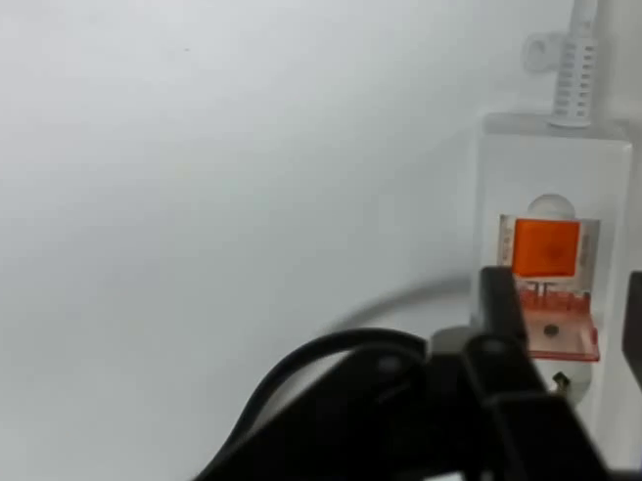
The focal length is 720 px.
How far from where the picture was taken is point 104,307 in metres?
0.320

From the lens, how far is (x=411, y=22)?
0.253m

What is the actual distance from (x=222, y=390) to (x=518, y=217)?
158 mm

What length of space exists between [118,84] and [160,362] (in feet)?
0.387

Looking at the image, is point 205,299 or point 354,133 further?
point 205,299

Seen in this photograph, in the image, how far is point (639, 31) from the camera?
237 millimetres

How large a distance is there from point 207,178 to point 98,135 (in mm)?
44

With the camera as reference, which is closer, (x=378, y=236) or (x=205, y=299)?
(x=378, y=236)

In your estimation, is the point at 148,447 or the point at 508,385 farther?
the point at 148,447

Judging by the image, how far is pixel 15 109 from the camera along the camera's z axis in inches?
11.64

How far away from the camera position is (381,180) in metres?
0.276

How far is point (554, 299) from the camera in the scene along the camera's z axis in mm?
244

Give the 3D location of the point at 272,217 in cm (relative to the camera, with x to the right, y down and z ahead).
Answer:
(-1.8, -0.9, 29.0)

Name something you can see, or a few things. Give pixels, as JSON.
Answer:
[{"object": "clear reddish cover", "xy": [560, 335]}]

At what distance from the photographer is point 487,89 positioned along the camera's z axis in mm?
255

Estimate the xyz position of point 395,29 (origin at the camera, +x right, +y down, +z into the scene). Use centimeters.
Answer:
(2.7, -7.5, 25.5)

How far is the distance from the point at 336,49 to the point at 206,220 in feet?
0.282

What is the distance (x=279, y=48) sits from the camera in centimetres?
26.6
